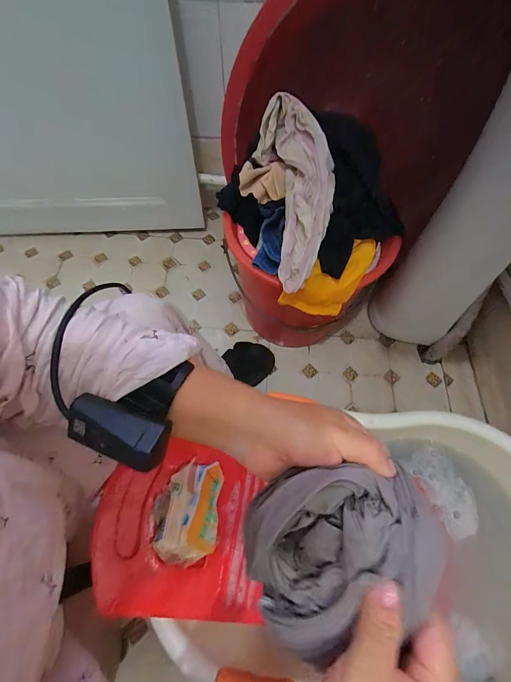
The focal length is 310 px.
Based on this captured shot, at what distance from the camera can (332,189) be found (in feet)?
1.44

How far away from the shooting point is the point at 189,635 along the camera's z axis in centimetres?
37.9

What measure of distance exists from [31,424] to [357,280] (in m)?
0.46

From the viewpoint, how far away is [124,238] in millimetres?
922

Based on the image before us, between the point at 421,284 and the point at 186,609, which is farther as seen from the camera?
the point at 421,284

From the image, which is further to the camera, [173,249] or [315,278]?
[173,249]

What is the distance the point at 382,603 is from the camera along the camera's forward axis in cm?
18.4

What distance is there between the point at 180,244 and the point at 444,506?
879 mm

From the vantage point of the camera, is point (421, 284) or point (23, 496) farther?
point (421, 284)

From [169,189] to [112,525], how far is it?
740 mm

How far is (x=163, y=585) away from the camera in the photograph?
357 mm

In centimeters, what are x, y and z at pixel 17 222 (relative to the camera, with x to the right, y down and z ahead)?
(-67.1, -33.4, 88.1)

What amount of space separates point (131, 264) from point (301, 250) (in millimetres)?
625

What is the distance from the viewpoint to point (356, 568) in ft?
0.63

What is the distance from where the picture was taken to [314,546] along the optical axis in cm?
21.1

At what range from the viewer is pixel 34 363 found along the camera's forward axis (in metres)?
0.23

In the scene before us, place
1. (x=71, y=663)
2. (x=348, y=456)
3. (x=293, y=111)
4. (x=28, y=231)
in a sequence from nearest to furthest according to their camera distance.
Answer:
(x=348, y=456)
(x=71, y=663)
(x=293, y=111)
(x=28, y=231)

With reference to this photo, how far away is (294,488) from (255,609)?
282mm

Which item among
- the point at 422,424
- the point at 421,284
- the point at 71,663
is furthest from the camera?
the point at 421,284

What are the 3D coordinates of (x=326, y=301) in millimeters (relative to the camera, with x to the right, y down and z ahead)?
(118, -65, 522)

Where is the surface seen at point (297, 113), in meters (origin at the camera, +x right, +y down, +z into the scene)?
(0.062, -0.337, 0.464)

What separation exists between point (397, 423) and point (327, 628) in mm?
384

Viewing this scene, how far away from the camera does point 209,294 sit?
856 mm
